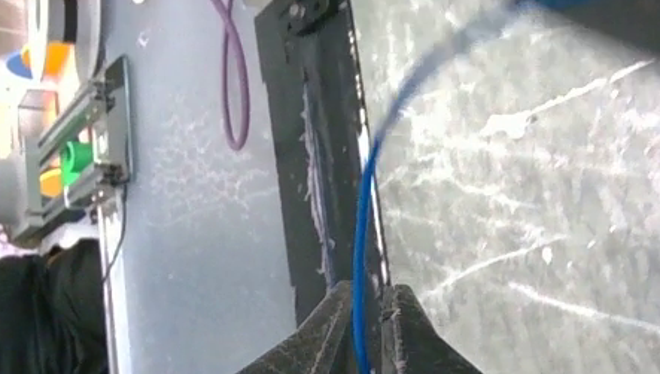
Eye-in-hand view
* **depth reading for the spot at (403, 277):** 454 millimetres
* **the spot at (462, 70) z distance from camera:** 418 millimetres
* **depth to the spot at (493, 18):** 400 millimetres
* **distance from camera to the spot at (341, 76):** 517 millimetres
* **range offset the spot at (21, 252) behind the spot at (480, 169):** 815 millimetres
